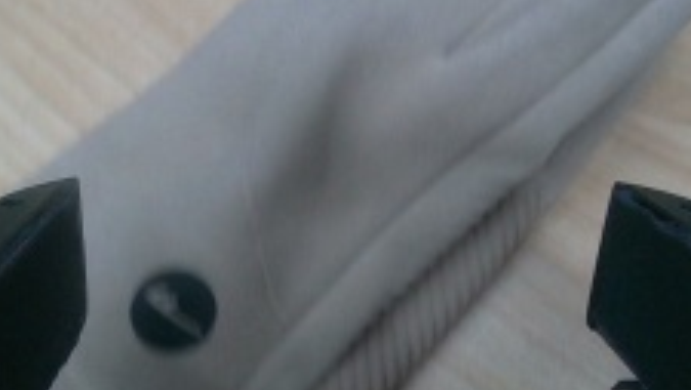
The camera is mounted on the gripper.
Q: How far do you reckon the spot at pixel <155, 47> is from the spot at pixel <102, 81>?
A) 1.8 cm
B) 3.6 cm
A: A
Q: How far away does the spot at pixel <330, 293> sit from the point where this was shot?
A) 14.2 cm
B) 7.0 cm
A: A
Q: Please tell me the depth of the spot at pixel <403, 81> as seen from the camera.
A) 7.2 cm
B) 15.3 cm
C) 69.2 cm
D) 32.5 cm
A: B
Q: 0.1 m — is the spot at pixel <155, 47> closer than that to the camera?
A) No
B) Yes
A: A
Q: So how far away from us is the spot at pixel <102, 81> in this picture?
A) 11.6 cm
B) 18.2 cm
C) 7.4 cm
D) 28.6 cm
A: B
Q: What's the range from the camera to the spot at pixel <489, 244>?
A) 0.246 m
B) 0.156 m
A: B
